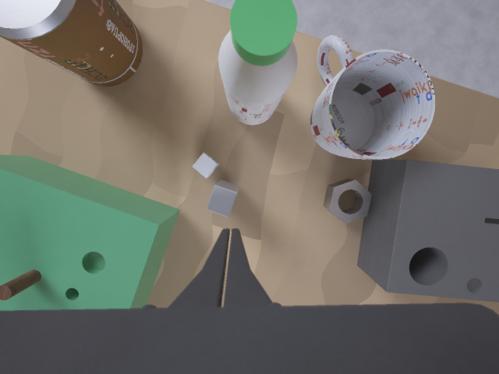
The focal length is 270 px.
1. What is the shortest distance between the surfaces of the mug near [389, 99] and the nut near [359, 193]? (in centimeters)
around 2.2 cm
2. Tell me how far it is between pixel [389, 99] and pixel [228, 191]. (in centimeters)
around 17.0 cm
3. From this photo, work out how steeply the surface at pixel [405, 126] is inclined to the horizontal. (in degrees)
around 88 degrees
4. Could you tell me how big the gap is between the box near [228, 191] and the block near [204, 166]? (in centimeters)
around 1.2 cm
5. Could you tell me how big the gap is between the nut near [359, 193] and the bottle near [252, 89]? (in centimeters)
around 9.3 cm
